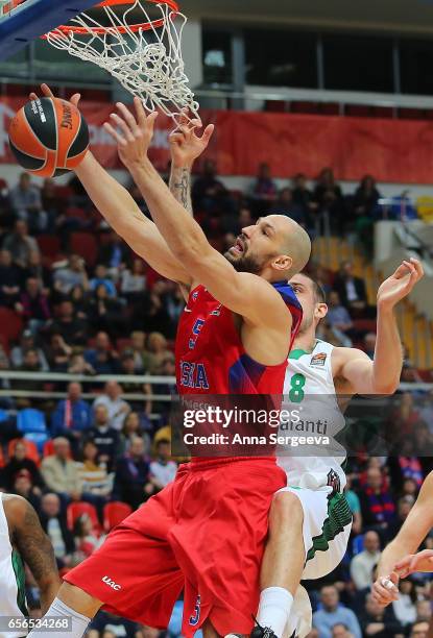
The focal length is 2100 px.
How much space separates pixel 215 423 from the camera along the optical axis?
31.2 ft

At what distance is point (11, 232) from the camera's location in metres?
29.2

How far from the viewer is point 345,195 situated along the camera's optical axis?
35.1m

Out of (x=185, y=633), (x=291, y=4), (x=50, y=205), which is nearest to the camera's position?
(x=185, y=633)

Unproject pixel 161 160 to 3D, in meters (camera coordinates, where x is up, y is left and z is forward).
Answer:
(2.51, 0.87, 33.17)

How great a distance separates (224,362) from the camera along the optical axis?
9.49 metres

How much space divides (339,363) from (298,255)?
51.6 inches

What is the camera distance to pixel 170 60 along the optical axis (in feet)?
34.8

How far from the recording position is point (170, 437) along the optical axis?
75.6 ft

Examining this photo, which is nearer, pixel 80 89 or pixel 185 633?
pixel 185 633

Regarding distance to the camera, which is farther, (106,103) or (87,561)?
(106,103)

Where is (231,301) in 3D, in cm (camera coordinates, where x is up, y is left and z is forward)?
(7, -6, 909)

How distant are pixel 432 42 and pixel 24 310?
1502cm

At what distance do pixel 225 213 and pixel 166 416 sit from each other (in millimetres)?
8202

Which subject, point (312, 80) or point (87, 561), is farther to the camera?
point (312, 80)

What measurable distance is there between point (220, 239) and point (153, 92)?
21.1m

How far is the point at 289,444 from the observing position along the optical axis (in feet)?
35.7

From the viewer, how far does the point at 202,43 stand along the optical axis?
1460 inches

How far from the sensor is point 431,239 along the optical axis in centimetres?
3456

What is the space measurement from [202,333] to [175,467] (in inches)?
523

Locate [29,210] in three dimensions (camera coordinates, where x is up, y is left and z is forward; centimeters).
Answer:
(157, 269, 3028)

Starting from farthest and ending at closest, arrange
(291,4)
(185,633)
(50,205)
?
(291,4) → (50,205) → (185,633)

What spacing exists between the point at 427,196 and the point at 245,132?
3.80 metres
